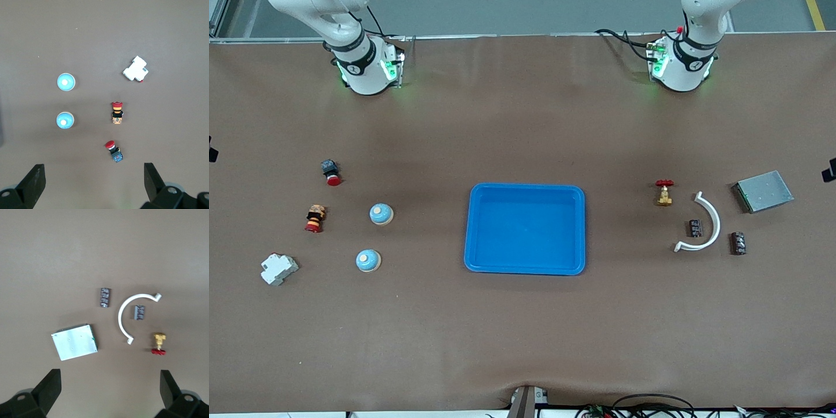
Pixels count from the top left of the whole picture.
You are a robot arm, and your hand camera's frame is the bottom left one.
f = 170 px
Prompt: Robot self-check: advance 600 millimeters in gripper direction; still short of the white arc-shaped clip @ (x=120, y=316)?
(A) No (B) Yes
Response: A

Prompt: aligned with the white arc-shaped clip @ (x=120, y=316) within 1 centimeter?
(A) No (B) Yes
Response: A

